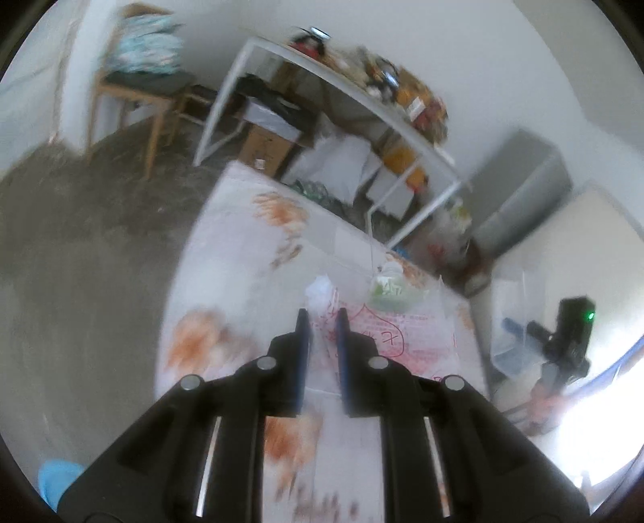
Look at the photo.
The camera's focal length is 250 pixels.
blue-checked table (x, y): No blue-checked table in view.
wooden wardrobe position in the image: Not visible.
depth order the orange-flower cloth near (242, 250) vs point (358, 204) - farther: Point (358, 204).
